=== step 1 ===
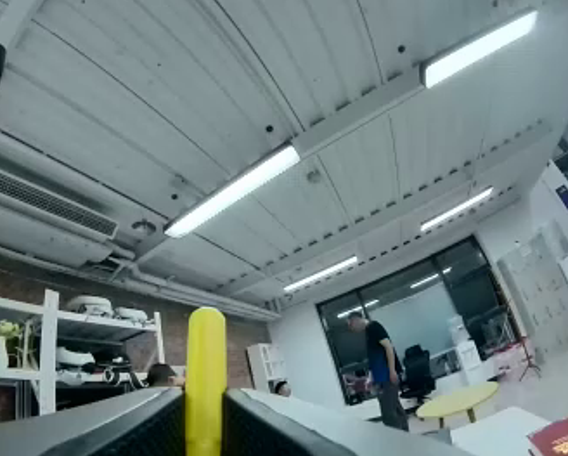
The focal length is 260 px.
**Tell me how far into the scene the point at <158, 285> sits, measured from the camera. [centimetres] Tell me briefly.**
282 centimetres from the camera.

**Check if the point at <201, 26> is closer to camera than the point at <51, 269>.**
Yes

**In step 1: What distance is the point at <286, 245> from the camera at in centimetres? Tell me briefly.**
Depth: 389 centimetres.

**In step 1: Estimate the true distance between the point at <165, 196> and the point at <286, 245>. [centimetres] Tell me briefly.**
Looks like 204 centimetres.

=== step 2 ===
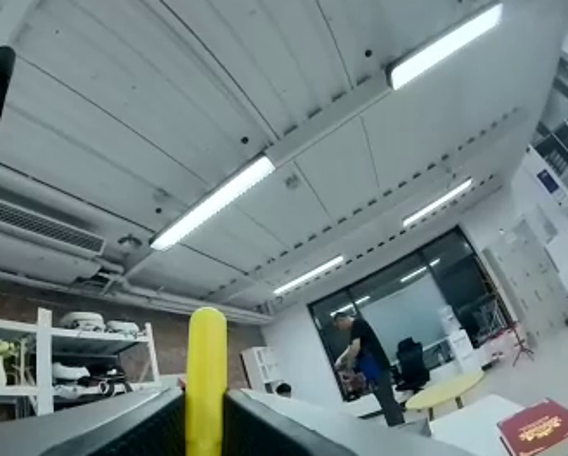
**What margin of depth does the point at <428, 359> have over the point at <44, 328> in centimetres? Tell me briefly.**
Around 343 centimetres deeper.

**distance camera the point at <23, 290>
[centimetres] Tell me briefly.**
Around 169 centimetres.

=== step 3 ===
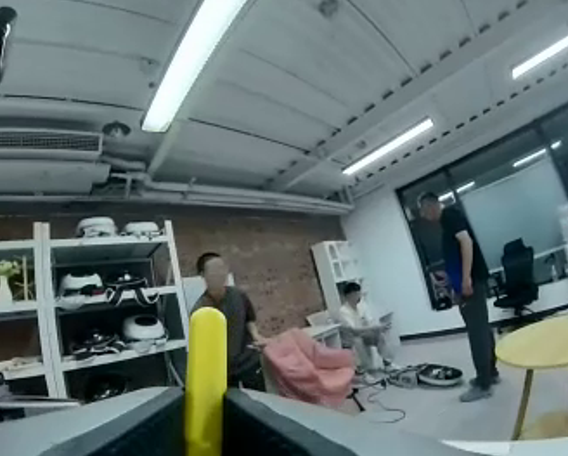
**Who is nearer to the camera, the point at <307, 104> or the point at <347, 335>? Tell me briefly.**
That's the point at <307, 104>.

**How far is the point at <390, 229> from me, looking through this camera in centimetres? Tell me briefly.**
503 centimetres or so.

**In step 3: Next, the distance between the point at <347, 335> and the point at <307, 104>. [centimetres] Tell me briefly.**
About 275 centimetres.

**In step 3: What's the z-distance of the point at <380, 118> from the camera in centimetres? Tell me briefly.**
It's about 297 centimetres away.

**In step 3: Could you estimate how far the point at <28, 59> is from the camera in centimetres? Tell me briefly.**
About 106 centimetres from the camera.

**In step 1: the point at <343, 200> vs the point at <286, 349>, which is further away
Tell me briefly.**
The farther one is the point at <286, 349>.

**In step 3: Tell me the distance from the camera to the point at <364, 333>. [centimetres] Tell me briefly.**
Its depth is about 323 centimetres.

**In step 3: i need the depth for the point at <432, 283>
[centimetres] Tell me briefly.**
462 centimetres from the camera.

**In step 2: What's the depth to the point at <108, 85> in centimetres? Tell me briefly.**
132 centimetres or so.

